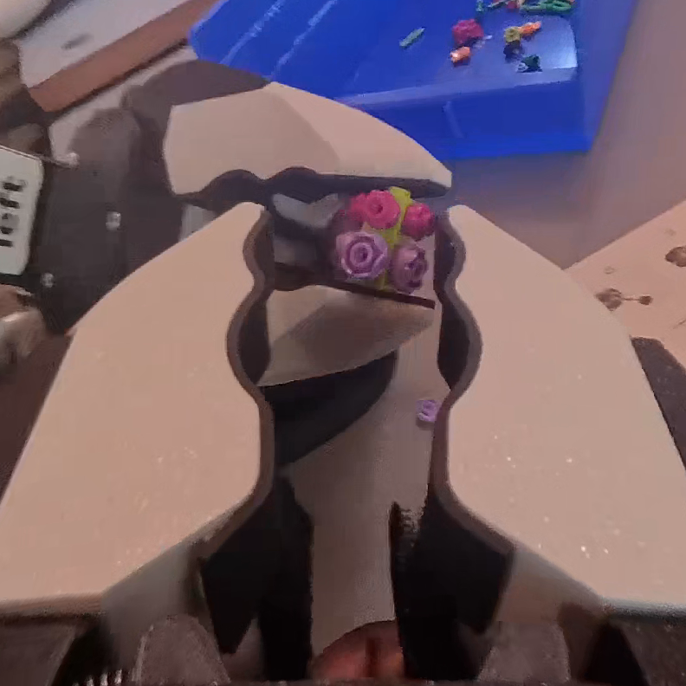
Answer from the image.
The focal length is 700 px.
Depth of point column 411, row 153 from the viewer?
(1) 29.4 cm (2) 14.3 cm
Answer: 2
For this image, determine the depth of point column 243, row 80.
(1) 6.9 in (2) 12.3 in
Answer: 1
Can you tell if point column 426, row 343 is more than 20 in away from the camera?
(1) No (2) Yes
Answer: 1
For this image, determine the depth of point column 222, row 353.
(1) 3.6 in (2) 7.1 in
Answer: 1
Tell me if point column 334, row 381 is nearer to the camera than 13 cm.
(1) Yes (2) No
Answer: 2
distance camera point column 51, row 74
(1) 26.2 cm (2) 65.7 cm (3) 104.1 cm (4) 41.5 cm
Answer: 2
